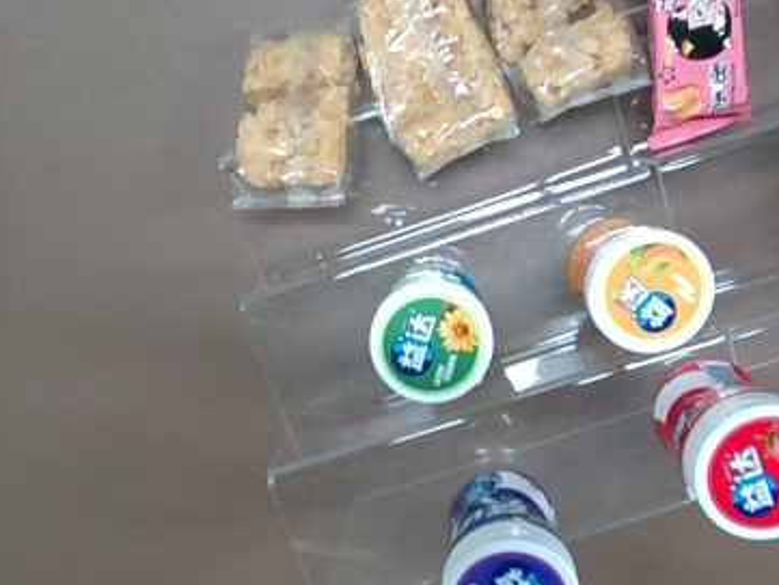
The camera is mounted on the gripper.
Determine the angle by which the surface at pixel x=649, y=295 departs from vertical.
89 degrees

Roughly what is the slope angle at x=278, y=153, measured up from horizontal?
18 degrees

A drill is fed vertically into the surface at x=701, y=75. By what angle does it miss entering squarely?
6 degrees

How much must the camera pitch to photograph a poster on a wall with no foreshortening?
81 degrees

